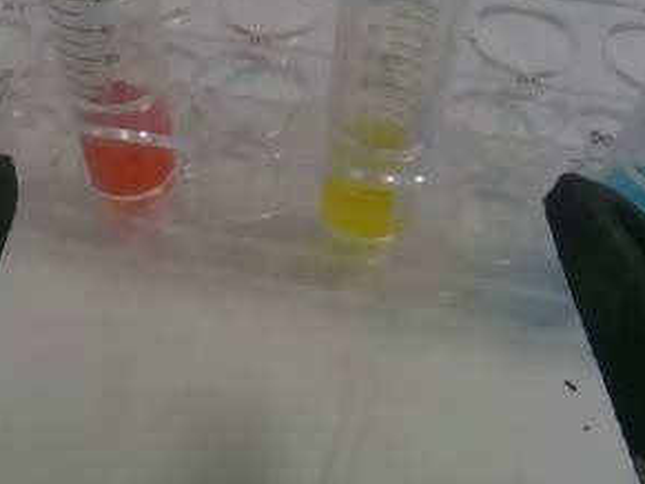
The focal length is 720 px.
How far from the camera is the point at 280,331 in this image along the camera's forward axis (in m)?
0.231

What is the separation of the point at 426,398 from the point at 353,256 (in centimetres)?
5.1

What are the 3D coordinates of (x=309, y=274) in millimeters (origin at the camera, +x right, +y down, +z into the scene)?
(-5, 10, 240)

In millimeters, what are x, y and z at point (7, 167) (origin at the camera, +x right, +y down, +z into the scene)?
(-52, -12, 112)

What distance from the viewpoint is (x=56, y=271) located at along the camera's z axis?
9.15 inches

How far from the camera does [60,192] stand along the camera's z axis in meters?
0.239

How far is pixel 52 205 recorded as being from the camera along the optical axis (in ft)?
0.784

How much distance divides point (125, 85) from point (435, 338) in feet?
0.405

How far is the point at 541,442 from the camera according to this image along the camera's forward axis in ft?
0.717

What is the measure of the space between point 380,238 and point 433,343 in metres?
0.037

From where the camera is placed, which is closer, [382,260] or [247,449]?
[247,449]

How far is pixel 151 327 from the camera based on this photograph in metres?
0.228

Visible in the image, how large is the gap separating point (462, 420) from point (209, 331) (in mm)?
80

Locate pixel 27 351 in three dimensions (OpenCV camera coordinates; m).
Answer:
(-0.094, 0.035, 0.221)

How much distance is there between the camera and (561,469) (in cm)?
21.5

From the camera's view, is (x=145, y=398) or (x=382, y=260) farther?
(x=382, y=260)

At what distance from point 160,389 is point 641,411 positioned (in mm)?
151

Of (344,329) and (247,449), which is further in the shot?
(344,329)

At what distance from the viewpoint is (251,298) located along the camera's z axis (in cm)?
23.5

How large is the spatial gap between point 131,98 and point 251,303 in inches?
3.22

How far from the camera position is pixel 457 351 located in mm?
232
